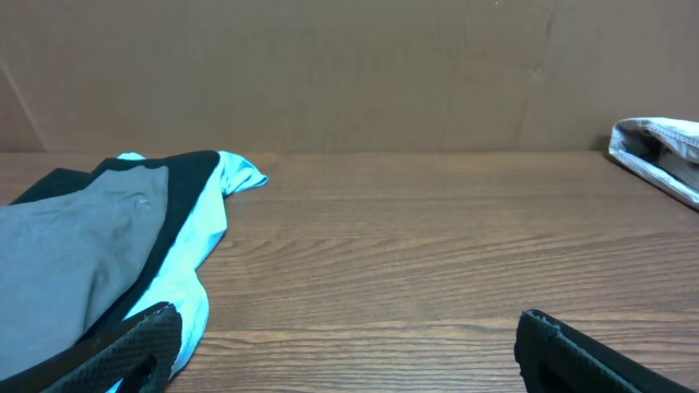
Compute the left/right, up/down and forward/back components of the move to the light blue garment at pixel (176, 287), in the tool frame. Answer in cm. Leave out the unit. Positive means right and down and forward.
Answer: -15.7, 14.0, 17.8
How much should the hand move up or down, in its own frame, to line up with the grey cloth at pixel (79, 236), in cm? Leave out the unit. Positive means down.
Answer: 9.5
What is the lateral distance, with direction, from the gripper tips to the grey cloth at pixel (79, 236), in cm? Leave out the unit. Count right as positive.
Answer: -23.9
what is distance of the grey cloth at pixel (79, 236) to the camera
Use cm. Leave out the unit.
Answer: 30.9
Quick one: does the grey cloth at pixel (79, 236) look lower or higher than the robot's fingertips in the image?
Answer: higher
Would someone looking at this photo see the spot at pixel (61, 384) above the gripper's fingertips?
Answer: no
